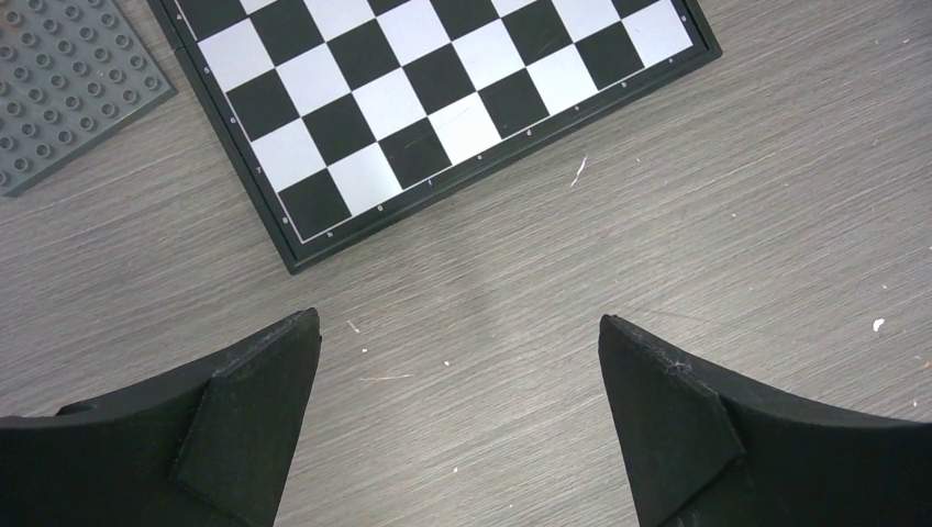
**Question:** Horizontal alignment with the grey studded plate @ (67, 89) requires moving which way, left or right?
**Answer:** Left

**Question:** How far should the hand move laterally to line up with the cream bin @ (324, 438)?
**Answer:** No cream bin in view, so I can't say.

